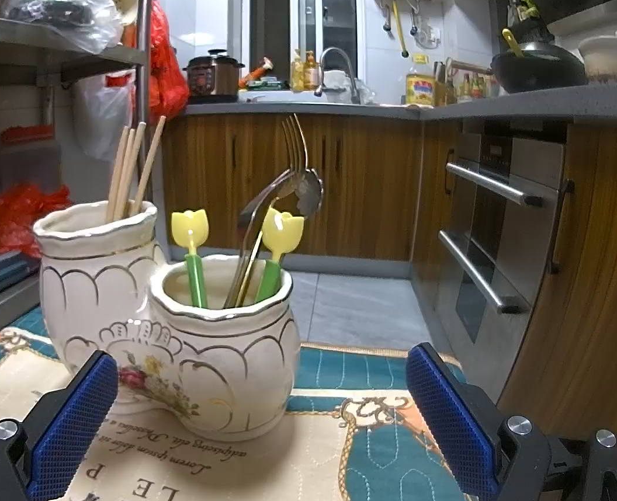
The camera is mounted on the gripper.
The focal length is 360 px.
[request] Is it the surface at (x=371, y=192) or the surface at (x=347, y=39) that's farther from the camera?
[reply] the surface at (x=347, y=39)
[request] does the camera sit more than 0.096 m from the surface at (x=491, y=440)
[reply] no
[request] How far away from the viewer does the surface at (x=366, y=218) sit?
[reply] 1.60 m
